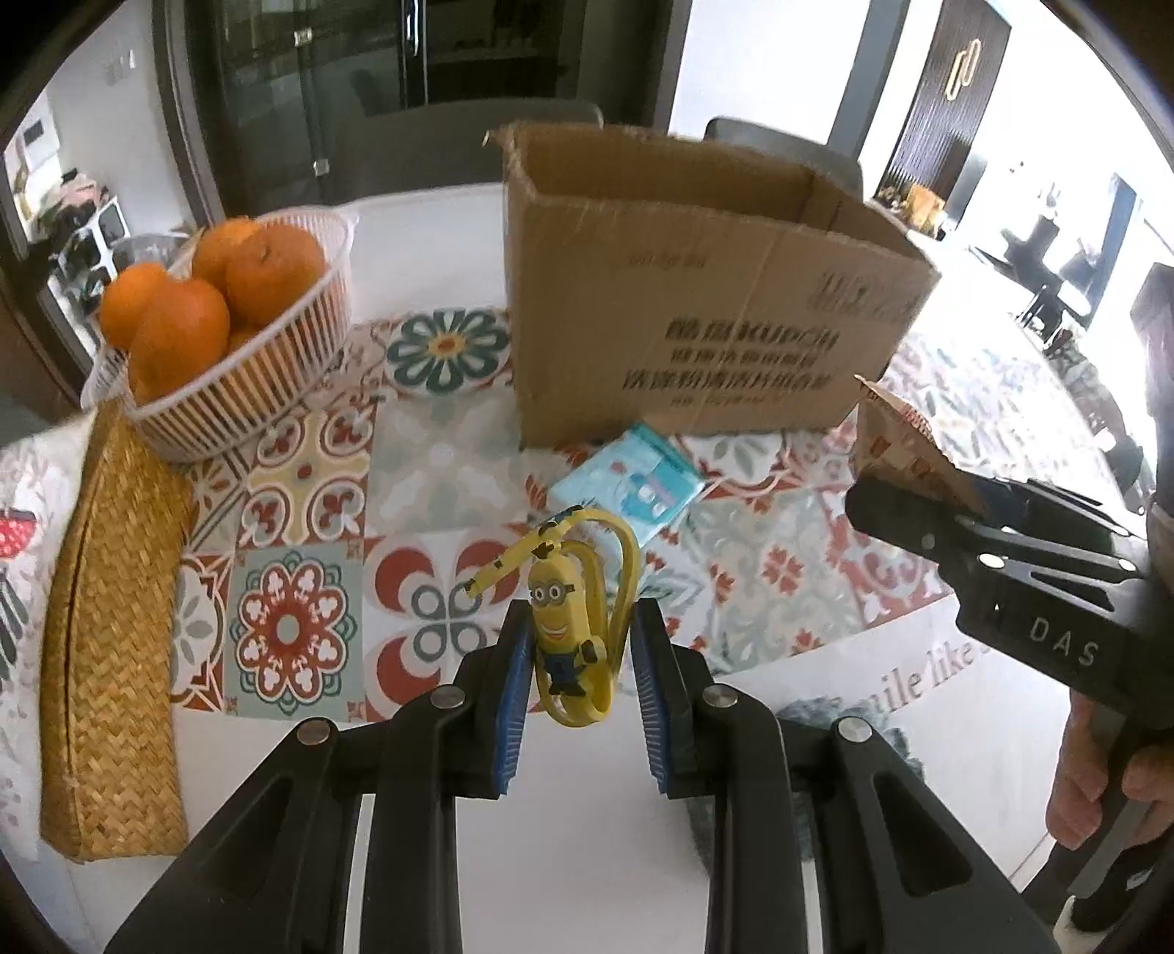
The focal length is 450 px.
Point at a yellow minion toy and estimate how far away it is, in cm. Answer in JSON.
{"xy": [580, 641], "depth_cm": 10.8}
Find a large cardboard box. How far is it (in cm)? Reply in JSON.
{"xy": [687, 286], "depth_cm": 17.4}
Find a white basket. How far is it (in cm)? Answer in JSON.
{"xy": [254, 385], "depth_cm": 22.5}
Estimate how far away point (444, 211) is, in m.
0.429
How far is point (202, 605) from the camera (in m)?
0.195
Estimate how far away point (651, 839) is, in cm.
16.6
